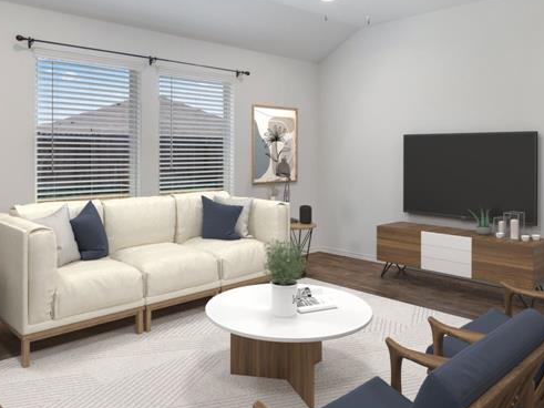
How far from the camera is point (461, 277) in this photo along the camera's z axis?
4791mm

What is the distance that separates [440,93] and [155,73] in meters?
3.04

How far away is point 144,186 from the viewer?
16.2ft

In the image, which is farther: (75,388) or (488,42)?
(488,42)

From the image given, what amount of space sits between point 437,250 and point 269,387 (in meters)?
2.53

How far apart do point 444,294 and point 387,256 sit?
774 millimetres

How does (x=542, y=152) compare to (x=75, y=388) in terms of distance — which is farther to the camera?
(x=542, y=152)

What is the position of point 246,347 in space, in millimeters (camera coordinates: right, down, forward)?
(-136, 842, 3015)

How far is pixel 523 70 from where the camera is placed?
4.39 m

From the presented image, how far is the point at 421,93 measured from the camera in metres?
5.24

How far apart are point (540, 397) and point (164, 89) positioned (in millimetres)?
4270

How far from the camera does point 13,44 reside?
13.1 feet

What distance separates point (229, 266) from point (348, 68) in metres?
3.17

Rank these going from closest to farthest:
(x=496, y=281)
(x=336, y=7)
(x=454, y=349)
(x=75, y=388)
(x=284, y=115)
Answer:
1. (x=454, y=349)
2. (x=75, y=388)
3. (x=496, y=281)
4. (x=336, y=7)
5. (x=284, y=115)

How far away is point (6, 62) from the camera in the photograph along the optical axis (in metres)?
3.98

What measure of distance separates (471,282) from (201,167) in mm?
3153

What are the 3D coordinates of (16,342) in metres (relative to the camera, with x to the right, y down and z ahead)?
(-1.78, 0.95, 3.69)

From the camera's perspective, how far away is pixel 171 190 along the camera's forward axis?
17.2 feet

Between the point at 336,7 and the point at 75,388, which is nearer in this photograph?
the point at 75,388

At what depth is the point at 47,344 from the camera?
3637 millimetres

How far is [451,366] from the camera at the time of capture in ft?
3.81

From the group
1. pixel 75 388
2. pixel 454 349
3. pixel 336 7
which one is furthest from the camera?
pixel 336 7

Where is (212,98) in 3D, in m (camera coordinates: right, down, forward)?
(-0.66, -1.23, 5.48)
